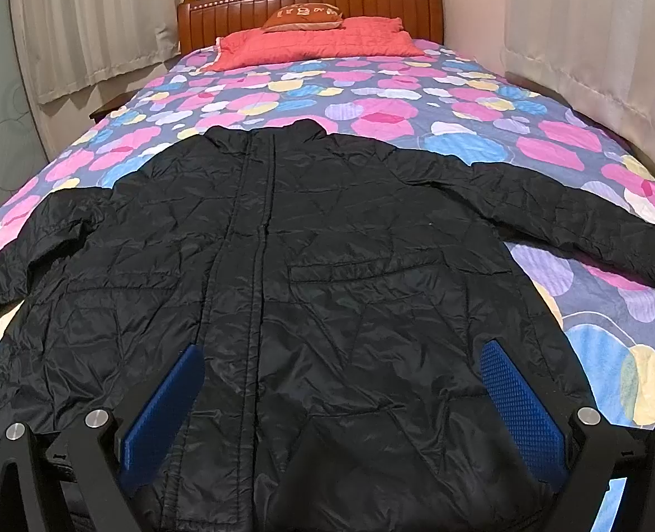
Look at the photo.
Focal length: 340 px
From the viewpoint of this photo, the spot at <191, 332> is 0.245 m away.
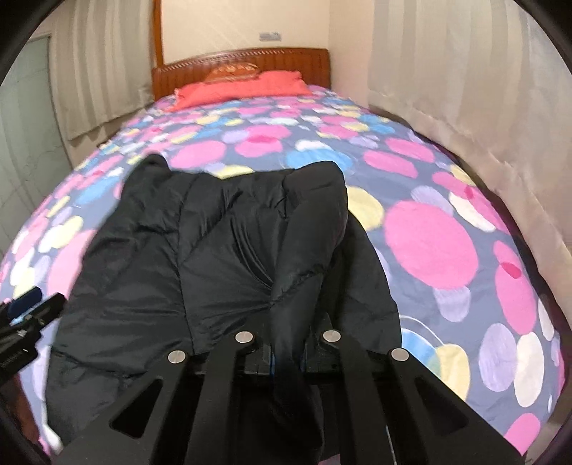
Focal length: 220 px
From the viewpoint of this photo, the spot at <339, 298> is 0.139 m away.
